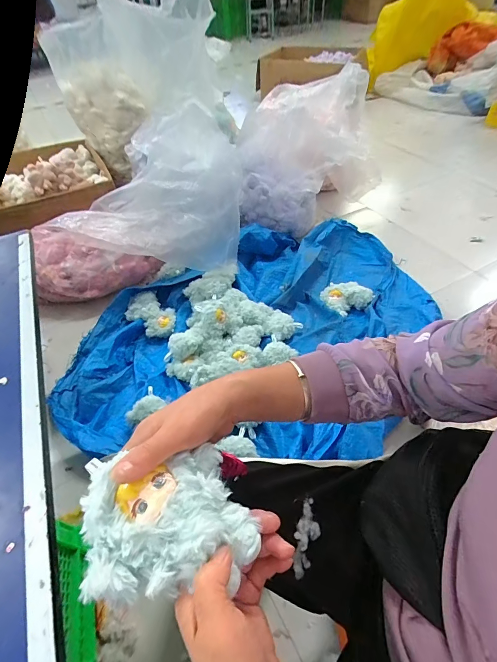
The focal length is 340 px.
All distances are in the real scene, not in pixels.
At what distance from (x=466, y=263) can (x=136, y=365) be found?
1.333m

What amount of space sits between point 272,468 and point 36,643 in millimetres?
259

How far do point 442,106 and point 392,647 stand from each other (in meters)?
2.505

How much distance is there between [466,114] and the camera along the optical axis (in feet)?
6.339

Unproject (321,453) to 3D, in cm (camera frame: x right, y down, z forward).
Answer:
(16.0, 26.9, 74.3)

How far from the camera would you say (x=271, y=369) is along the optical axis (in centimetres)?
35.4

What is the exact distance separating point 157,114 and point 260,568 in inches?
50.25

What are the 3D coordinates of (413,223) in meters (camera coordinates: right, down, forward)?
(0.752, -0.493, 1.545)

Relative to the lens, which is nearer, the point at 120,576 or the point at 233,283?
the point at 120,576

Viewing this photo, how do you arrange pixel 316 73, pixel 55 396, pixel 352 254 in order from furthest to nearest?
pixel 316 73, pixel 352 254, pixel 55 396

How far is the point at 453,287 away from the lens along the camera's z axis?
1271 mm

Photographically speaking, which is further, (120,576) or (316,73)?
(316,73)

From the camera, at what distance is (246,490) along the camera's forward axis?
387 millimetres

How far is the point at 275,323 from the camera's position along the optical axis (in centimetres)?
109.1

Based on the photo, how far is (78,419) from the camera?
37.59 inches

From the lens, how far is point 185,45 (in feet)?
3.704

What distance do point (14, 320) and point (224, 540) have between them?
436 millimetres

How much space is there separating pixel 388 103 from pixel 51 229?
2.043 metres

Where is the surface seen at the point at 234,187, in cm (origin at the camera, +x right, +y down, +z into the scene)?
(-4.8, -49.2, 115.6)

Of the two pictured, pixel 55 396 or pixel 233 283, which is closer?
pixel 55 396

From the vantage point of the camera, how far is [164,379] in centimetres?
102.4

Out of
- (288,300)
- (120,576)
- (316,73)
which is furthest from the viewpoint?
(316,73)

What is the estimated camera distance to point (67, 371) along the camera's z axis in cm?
106.5
